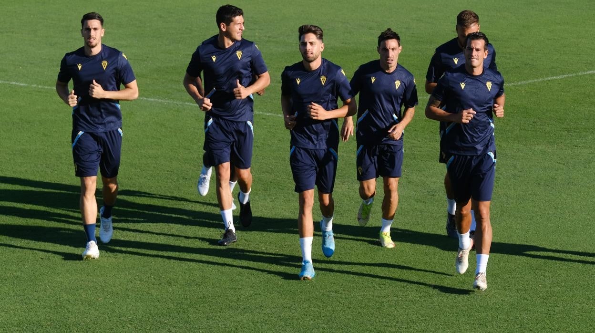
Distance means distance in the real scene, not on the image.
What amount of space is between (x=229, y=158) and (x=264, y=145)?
7414mm

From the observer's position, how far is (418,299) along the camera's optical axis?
16.6 m

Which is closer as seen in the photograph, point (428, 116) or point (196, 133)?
point (428, 116)

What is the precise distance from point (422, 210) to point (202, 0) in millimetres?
31632

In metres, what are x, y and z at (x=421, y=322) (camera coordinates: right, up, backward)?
(1.06, -1.33, -15.55)

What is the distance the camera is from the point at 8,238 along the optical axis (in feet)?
66.6

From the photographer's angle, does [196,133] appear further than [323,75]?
Yes

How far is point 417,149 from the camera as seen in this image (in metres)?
27.6

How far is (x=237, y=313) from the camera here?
629 inches

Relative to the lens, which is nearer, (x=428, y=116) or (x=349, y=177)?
(x=428, y=116)

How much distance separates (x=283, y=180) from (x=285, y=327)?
9.42 meters

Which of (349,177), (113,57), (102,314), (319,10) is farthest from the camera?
(319,10)

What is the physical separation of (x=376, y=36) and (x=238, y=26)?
2475 cm

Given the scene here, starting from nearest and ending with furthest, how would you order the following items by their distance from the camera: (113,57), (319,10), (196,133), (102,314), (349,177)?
(102,314) < (113,57) < (349,177) < (196,133) < (319,10)

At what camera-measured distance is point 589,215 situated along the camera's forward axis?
21375 mm

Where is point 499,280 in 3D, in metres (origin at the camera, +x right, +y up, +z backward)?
(1.94, -1.09, -17.53)

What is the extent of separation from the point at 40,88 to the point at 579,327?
20.9m

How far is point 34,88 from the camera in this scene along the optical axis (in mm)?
34594

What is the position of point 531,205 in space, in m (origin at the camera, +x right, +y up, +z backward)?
(2.87, -0.48, -22.30)

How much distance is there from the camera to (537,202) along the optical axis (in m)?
22.6

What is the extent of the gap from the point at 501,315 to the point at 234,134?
221 inches

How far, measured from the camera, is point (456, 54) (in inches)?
806

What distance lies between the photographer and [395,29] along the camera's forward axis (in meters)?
46.2
